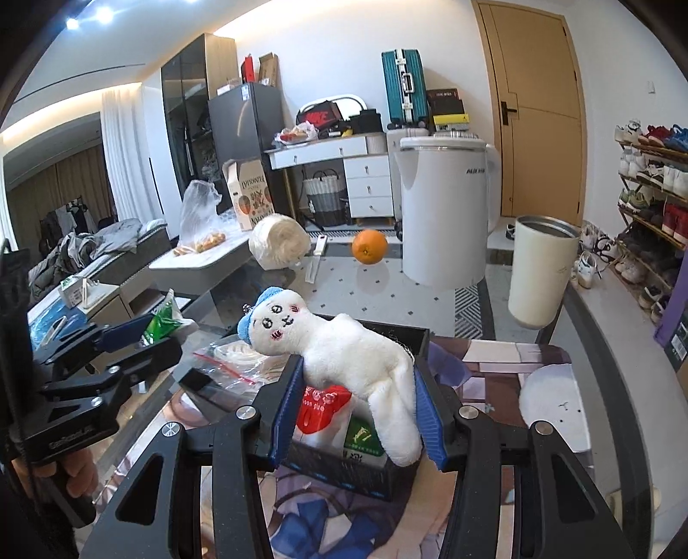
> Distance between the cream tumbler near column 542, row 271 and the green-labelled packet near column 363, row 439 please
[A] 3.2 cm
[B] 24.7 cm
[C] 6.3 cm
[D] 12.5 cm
B
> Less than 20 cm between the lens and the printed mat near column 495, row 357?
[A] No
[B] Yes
A
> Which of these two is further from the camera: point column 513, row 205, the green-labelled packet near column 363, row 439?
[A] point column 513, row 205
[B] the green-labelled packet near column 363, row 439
A
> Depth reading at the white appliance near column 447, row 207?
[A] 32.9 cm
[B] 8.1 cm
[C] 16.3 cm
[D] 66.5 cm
A
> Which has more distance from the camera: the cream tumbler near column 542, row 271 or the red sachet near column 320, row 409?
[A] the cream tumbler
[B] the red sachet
A
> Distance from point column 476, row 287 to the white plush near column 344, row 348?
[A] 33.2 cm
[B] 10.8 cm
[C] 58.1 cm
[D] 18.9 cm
A
